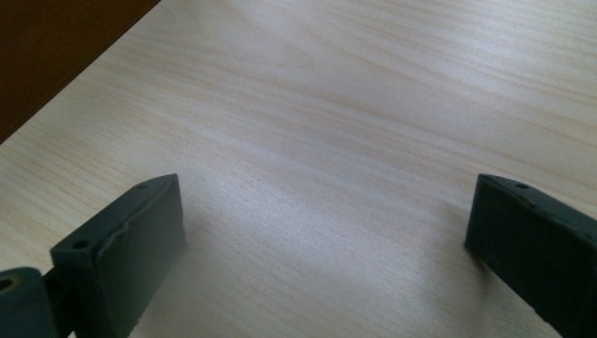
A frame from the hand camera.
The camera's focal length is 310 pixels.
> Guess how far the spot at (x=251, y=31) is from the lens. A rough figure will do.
About 14 centimetres
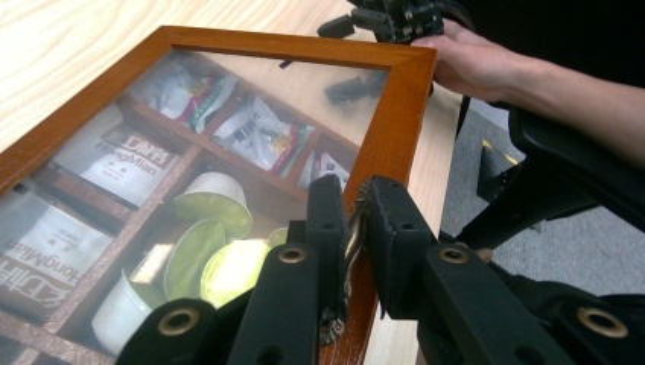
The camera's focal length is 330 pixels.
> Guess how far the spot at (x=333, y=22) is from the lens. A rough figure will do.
About 37 centimetres
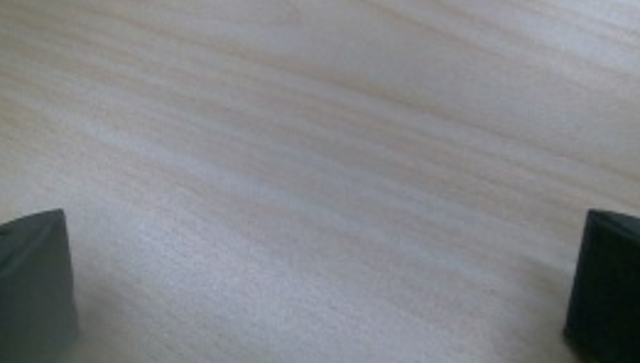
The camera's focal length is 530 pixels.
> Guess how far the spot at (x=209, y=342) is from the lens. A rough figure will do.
About 10 centimetres
